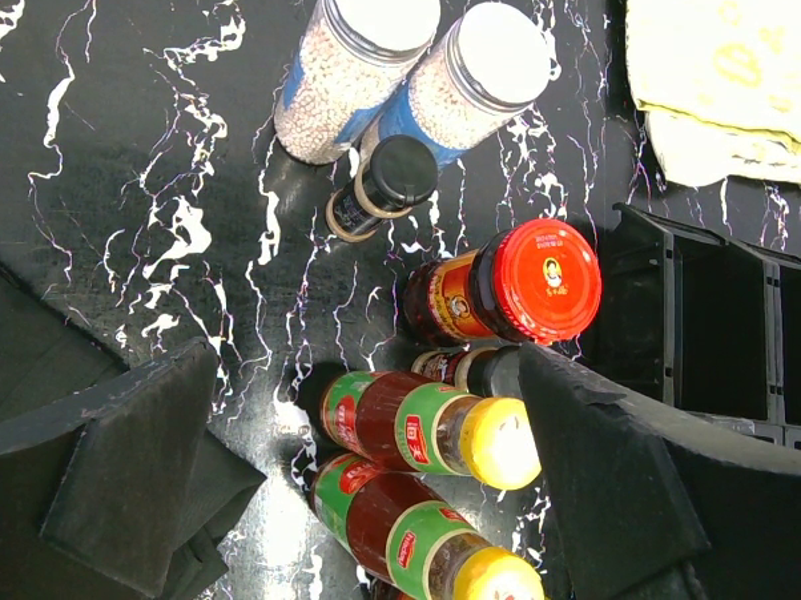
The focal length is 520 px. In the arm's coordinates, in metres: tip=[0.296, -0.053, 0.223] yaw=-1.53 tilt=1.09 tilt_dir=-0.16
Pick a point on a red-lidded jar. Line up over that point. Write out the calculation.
Red-lidded jar: at (527, 286)
Where the gripper would land: (257, 368)
Gap right in the picture ≈ 0.115 m
Gap up in the picture ≈ 0.041 m
Picture right, in the arm's axes = (cos(yaw), sin(yaw)) = (cos(-1.53), sin(-1.53)) = (0.041, -0.999)
Picture up, in the arm's axes = (-sin(yaw), cos(yaw)) = (0.999, 0.041)
Move = gap right · picture right + gap up · picture up = 0.115 · (0.041, -0.999) + 0.041 · (0.999, 0.041) = (0.046, -0.113) m
Target = tip + move = (0.296, -0.053) + (0.046, -0.113) = (0.342, -0.166) m
Length of the move = √(0.046² + (-0.113)²) = 0.122 m
Already lined up (within 0.02 m)? 0.122 ≥ 0.02, so no
